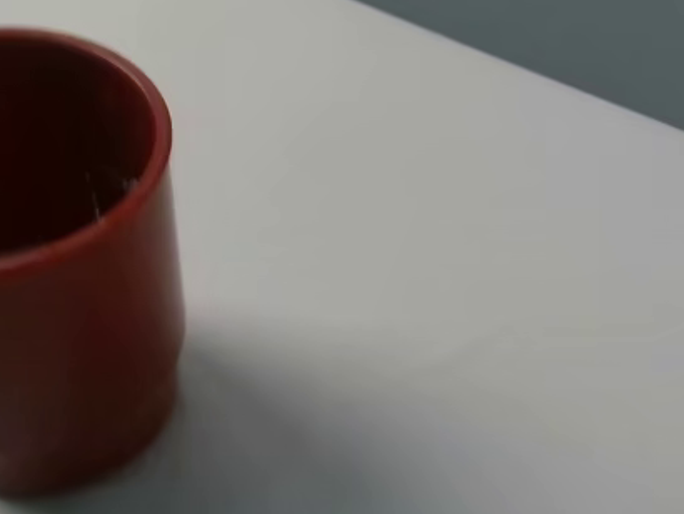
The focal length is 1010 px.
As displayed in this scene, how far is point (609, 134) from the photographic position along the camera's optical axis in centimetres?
35.6

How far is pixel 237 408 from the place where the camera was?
277 millimetres

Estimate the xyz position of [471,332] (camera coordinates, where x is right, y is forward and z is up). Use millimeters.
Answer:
(38, 296, -22)

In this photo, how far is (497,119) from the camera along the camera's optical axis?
0.359 m

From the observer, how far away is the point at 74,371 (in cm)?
22.2

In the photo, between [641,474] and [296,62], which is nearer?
[641,474]

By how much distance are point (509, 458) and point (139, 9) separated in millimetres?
228

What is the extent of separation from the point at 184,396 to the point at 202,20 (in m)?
0.169

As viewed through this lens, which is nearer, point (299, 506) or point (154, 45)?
point (299, 506)

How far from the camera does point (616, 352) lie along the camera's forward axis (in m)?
0.294

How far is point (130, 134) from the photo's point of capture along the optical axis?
0.249 metres

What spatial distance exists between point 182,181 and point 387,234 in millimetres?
70

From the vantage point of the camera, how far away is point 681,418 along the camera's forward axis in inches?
11.03

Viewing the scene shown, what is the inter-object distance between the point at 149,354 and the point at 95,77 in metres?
0.069

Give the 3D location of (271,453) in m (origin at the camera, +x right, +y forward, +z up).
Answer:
(-0.019, 0.268, -0.052)

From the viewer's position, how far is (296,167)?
0.339 m

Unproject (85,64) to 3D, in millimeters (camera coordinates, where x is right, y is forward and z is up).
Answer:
(-62, 249, 47)

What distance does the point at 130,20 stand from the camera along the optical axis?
0.388 metres

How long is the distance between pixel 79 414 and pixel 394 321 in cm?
10.1

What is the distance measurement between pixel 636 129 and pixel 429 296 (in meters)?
0.108

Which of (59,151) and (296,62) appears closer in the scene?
(59,151)
